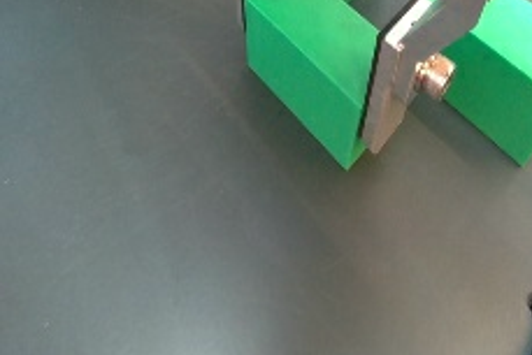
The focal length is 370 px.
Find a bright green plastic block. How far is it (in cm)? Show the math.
Location: (307, 42)
Edges: (246, 3), (368, 21)
Size in the image = sqrt((368 - 246)^2 + (21 - 3)^2) = 123 px
Real size: about 5.3 cm
Distance = focal length * real size / size in the image = 370 * 5.3 / 123 = 15.9 cm
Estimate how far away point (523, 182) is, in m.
0.147
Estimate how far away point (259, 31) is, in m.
0.163
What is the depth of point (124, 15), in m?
0.183
